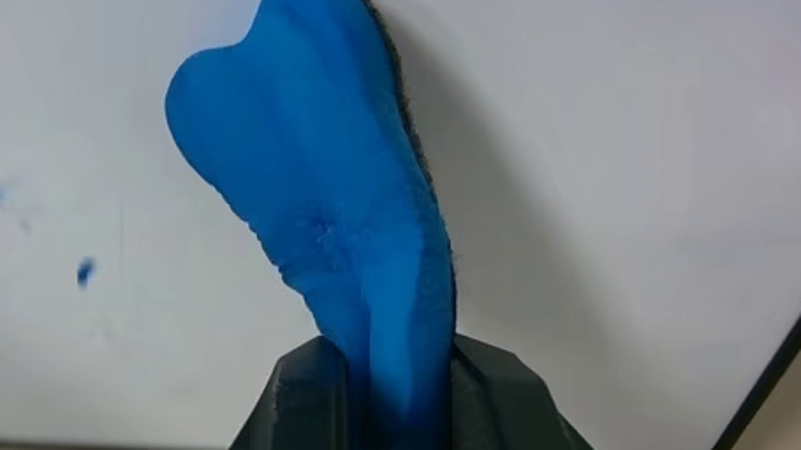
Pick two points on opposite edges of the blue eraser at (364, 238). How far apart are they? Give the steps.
Actual size ≈ 5.5 cm
Edge pixels: (248, 30), (448, 386)
Size in the image = √((448 - 248)² + (386 - 30)²) = 408 px
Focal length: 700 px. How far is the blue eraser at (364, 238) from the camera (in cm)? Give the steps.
Distance from the camera = focal length × actual size / size in the image = 700 × 5.5 / 408 = 9.4 cm
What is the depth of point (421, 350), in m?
0.086
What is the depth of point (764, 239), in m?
0.115
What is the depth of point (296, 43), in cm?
9.4
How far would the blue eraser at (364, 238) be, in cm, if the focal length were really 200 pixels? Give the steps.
Distance from the camera = focal length × actual size / size in the image = 200 × 5.5 / 408 = 2.7 cm
